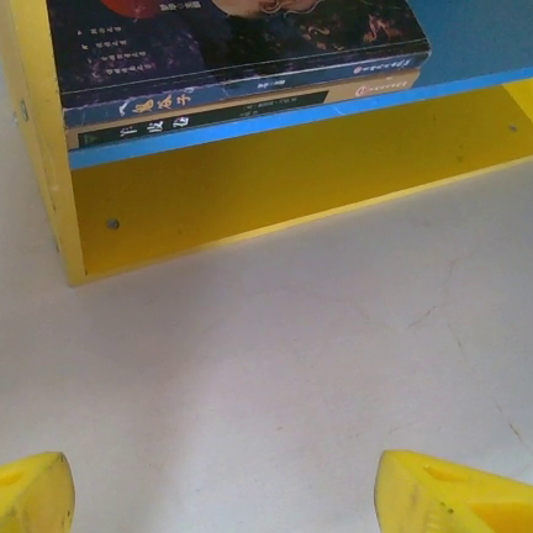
> how far is the hand from the blue board near column 489, row 42 at the finger tips
Approximately 0.365m.
> In this camera frame, is the book near column 143, row 126 above or below where the gripper is pointing, i.e. should it move up or down?
Up.
> Tell me how much farther the gripper must advance to line up with the book near column 143, row 126.
Approximately 0.179m.
> So is the book near column 143, row 126 left of the fingers, or right of them?
Left.
